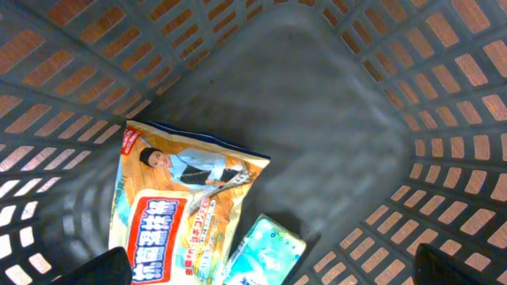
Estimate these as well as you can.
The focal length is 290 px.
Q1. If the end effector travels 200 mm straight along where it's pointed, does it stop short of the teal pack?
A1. no

